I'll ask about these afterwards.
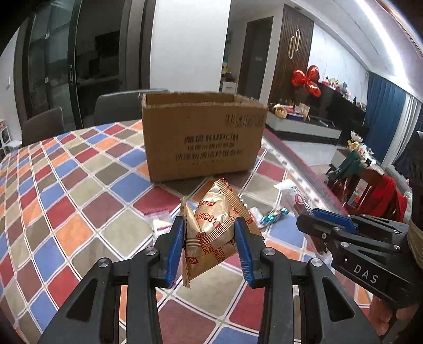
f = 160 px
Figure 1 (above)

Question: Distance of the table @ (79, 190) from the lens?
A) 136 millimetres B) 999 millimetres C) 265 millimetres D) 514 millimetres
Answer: C

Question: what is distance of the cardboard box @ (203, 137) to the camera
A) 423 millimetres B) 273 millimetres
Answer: B

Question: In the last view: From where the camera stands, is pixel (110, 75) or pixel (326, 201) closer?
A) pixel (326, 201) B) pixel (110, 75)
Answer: A

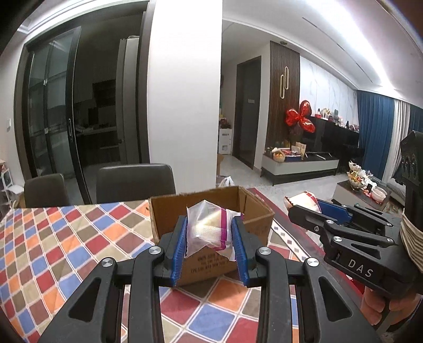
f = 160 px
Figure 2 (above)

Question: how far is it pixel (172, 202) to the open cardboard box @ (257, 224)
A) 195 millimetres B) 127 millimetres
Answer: A

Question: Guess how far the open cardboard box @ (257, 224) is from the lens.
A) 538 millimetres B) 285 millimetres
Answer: B

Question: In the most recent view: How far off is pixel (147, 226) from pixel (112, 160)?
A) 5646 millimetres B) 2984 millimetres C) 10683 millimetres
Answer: B

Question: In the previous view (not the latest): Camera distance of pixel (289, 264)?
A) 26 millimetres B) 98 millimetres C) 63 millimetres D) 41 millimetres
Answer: C

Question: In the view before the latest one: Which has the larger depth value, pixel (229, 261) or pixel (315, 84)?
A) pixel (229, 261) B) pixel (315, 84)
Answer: B

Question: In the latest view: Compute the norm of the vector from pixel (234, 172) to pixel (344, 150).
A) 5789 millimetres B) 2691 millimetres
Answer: B

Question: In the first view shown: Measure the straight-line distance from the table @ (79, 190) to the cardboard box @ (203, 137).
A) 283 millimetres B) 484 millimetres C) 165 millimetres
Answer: A

